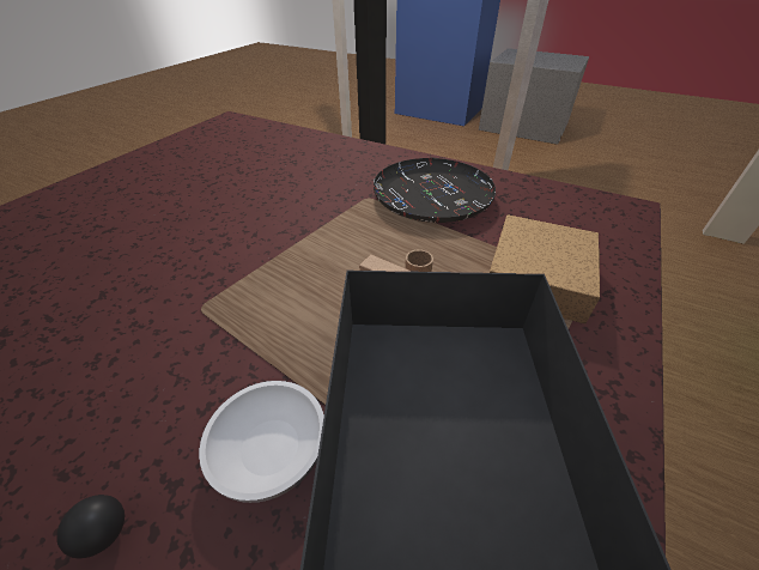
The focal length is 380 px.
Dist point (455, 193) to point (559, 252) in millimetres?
246

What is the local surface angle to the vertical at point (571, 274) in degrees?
90

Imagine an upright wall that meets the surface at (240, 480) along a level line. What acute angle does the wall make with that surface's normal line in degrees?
32

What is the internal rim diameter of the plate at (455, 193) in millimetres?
207

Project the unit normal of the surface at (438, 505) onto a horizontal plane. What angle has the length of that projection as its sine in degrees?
0

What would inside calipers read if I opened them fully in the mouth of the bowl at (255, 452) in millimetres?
94

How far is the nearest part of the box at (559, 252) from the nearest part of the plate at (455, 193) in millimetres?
55

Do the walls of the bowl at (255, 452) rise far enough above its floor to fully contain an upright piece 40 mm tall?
No.

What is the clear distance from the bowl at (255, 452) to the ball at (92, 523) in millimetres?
60

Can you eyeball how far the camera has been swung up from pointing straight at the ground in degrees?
47

